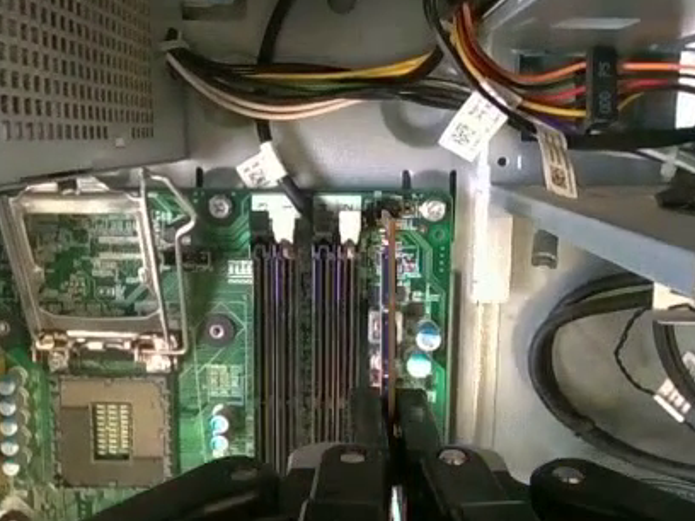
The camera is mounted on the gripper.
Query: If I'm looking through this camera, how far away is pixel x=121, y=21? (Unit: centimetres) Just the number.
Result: 16.3
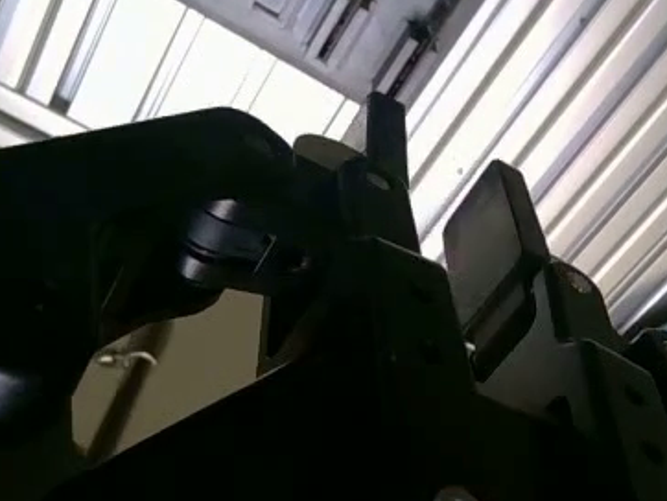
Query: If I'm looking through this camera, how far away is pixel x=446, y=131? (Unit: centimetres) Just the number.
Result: 36.9
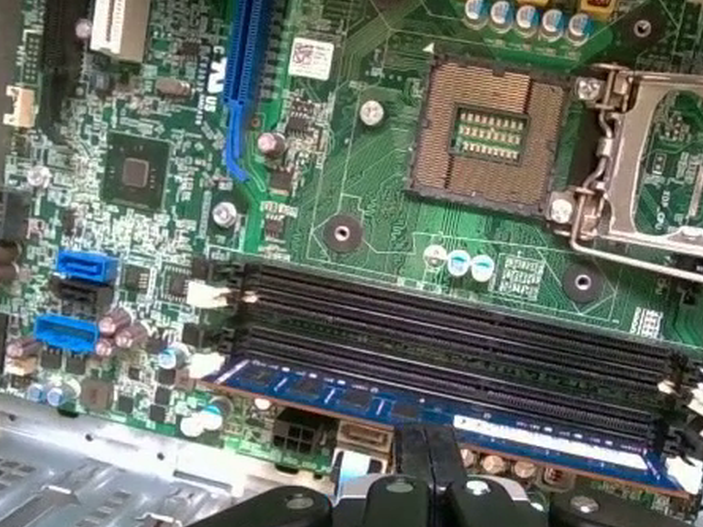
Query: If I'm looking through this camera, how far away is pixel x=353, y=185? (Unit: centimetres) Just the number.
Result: 19.7
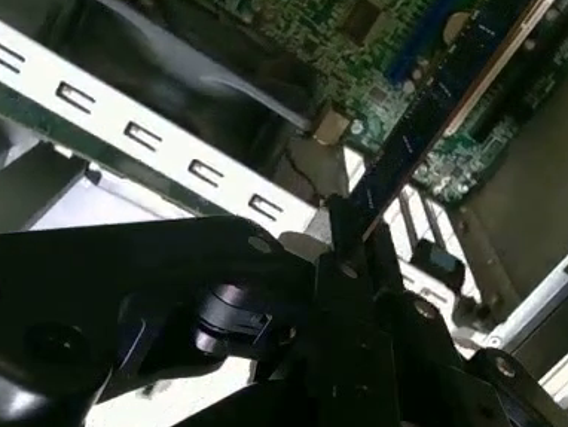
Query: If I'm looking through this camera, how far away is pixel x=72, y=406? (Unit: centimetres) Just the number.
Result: 6.8
